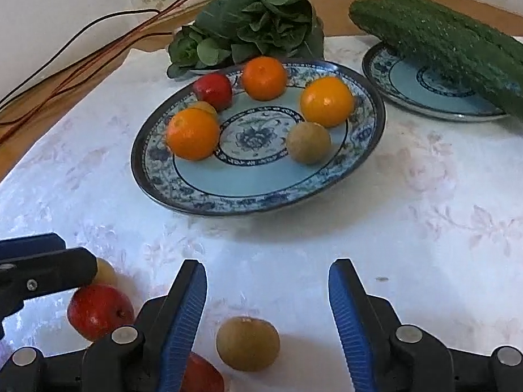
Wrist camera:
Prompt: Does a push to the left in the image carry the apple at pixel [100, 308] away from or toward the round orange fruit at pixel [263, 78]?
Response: away from

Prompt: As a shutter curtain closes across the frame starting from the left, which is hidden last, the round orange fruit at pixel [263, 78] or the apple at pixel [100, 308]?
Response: the round orange fruit

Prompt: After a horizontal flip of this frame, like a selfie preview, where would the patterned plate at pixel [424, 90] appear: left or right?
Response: left

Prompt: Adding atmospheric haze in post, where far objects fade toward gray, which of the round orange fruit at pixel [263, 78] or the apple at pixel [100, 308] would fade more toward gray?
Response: the round orange fruit

